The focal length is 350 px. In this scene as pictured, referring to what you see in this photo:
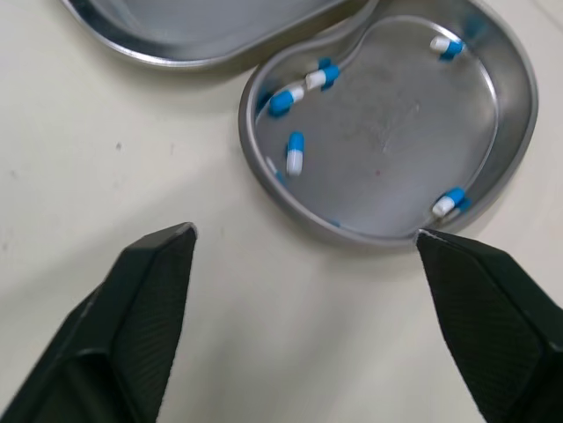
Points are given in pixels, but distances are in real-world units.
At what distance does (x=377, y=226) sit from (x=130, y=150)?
11.5 cm

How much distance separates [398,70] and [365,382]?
0.162 metres

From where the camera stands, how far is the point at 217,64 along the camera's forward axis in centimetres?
14.9

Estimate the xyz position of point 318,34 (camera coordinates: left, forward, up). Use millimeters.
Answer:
(-19, 170, 90)

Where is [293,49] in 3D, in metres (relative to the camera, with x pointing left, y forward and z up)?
(-0.006, 0.163, 0.079)

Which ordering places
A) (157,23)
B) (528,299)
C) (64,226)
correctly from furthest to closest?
(157,23) → (64,226) → (528,299)

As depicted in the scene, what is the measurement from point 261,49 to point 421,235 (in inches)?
4.36

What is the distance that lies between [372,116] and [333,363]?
12.2 centimetres

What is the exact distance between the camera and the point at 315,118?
0.169 metres

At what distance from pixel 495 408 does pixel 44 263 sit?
0.478ft

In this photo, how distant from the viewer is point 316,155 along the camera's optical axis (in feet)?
0.537

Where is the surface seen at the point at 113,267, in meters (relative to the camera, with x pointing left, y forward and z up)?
(0.033, 0.068, -0.011)

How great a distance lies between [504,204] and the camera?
7.01 inches

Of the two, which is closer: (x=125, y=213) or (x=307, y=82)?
(x=125, y=213)

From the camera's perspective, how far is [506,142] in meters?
0.181

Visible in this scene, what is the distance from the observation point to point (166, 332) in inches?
2.90

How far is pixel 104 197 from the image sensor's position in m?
0.139

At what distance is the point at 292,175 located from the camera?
0.156 metres

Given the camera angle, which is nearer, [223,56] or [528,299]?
[528,299]

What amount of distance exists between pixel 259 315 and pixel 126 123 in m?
0.101

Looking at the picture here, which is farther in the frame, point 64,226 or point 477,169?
point 477,169

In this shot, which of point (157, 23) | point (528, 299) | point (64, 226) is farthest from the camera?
point (157, 23)

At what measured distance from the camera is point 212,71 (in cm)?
16.5
